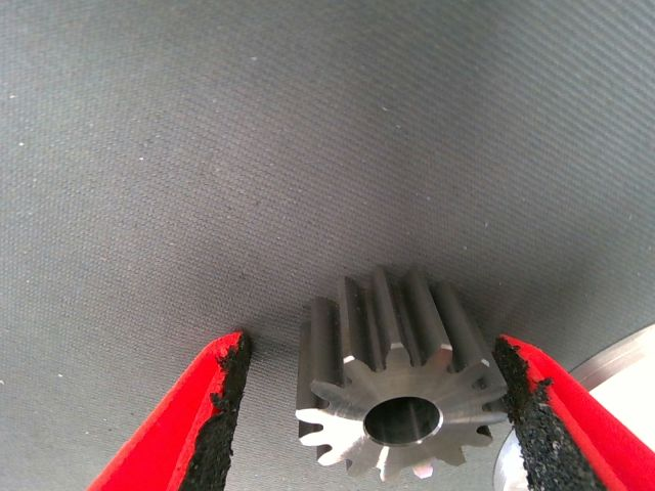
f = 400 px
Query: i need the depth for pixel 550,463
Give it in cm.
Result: Looks like 7.2 centimetres.
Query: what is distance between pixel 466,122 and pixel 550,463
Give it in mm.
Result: It comes to 64 millimetres.
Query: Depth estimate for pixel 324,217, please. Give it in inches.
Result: 3.1 inches or so.
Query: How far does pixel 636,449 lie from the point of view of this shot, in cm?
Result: Roughly 6.1 centimetres from the viewpoint.
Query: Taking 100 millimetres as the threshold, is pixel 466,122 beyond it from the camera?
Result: Nope.
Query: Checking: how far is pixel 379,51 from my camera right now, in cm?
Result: I'd estimate 6.5 centimetres.
